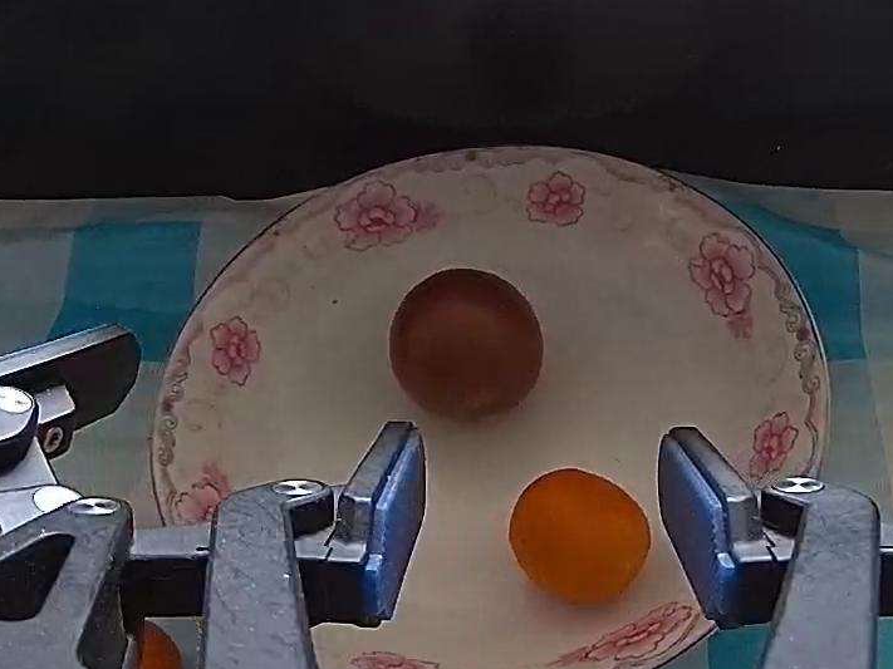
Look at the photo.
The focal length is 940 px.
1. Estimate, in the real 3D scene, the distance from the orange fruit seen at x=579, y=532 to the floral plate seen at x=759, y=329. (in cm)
Approximately 8.3 cm.
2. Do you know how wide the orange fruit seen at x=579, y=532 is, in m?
Close to 0.035 m.
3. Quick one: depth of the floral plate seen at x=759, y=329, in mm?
I'd estimate 260 mm.
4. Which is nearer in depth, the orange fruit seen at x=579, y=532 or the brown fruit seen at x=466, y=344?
Should be the orange fruit.
